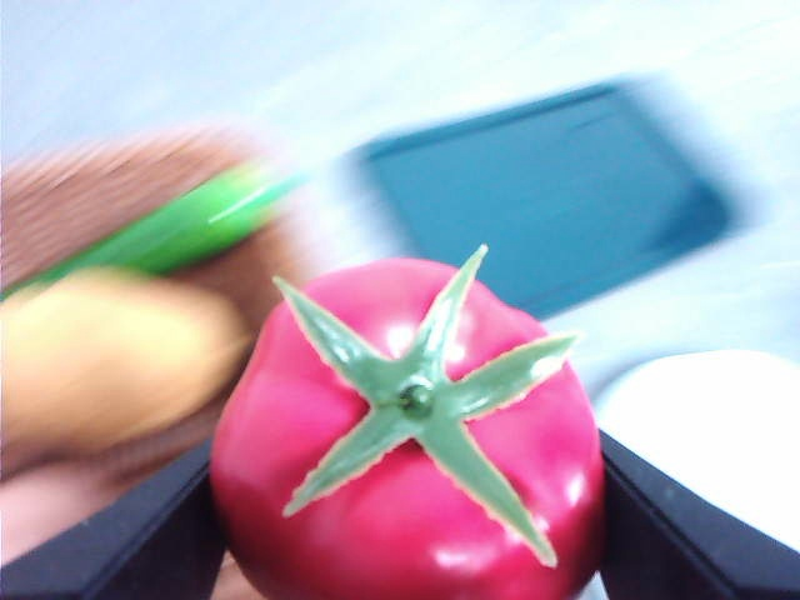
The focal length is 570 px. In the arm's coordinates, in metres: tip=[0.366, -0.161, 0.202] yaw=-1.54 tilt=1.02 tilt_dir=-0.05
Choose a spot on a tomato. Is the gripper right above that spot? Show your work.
Tomato: pixel (398, 531)
Spot straight below the gripper: (413, 437)
Gap right in the image ≈ -0.006 m
Gap up in the image ≈ -0.026 m
Image right, in the arm's axes = (cos(yaw), sin(yaw)) = (cos(-1.54), sin(-1.54)) = (0.031, -1.000)
Image up, in the arm's axes = (-sin(yaw), cos(yaw)) = (1.000, 0.031)
Move = gap right · image right + gap up · image up = -0.006 · (0.031, -1.000) + (-0.026) · (1.000, 0.031) = (-0.026, 0.005) m
Goal = tip + move = (0.366, -0.161) + (-0.026, 0.005) = (0.340, -0.156) m
Distance to move = √((-0.026)² + 0.005²) = 0.026 m
Lined up (within 0.02 m)? 0.026 ≥ 0.02, so no
